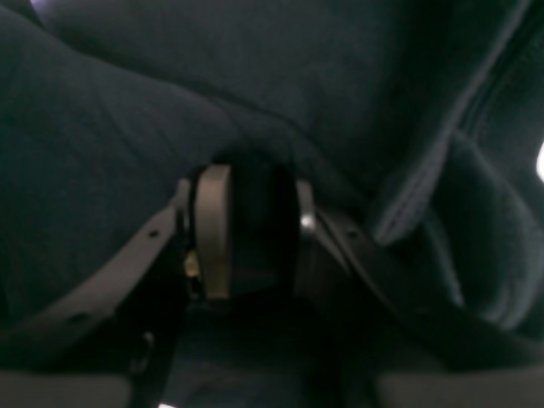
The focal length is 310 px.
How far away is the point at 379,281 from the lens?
0.221ft

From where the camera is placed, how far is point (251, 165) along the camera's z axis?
0.401ft

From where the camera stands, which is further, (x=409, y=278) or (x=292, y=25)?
(x=292, y=25)

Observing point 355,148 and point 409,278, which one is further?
point 355,148

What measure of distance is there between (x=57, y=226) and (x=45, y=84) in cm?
6.2

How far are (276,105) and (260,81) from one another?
0.037 ft

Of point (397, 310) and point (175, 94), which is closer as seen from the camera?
point (397, 310)

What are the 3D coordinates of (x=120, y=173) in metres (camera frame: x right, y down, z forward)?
(-0.065, -0.013, 0.130)

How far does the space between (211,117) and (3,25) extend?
107mm

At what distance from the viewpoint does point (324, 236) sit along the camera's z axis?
0.291ft

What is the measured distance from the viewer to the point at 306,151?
11.9cm

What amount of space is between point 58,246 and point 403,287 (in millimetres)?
142

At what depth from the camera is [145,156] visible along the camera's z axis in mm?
127

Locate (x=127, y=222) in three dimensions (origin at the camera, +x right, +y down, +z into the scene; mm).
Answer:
(-64, 8, 133)

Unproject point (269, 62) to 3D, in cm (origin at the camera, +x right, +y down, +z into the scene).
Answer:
(-0.1, -5.4, 11.9)

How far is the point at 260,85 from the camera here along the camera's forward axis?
0.394 ft

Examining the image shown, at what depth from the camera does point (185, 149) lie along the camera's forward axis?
12.5 centimetres

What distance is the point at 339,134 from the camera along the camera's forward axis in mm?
119

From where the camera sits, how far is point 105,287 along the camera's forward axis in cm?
6.3

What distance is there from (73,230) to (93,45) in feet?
0.265

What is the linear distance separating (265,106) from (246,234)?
51 millimetres
